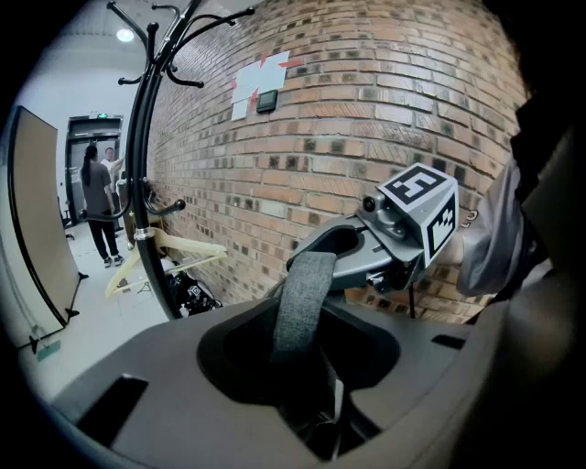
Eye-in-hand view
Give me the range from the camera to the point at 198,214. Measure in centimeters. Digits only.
81.2

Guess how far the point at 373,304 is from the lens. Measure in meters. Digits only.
0.445

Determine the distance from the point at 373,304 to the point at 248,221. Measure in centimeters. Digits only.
62.2

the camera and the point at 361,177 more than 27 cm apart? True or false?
true

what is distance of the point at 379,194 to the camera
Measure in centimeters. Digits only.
13.4

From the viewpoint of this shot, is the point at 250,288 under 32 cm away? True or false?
false

